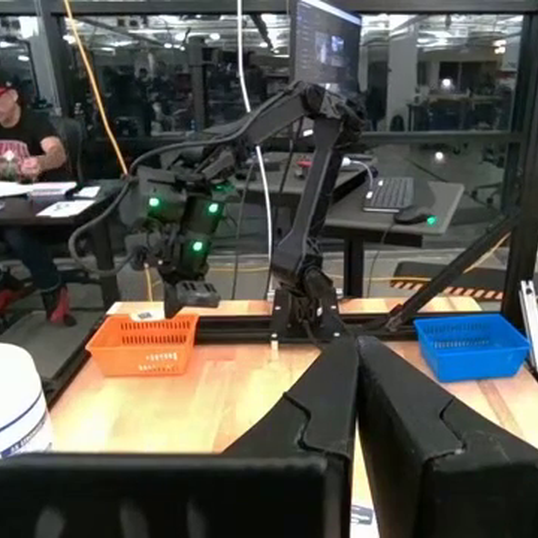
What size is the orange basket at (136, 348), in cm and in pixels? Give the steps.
Physical size ≈ 15.8 cm
Opposite edges: (87, 347), (193, 344)
Size in pixels = √((193 − 87)² + (347 − 344)²) = 106 px
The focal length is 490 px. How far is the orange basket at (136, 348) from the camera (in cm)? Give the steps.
Depth = focal length × physical size / size in pixels = 490 × 15.8 / 106 = 73.0 cm
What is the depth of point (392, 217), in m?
1.303
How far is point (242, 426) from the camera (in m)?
0.629
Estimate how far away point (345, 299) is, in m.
1.005
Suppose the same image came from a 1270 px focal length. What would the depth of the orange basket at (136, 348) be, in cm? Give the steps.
Depth = focal length × physical size / size in pixels = 1270 × 15.8 / 106 = 189.3 cm
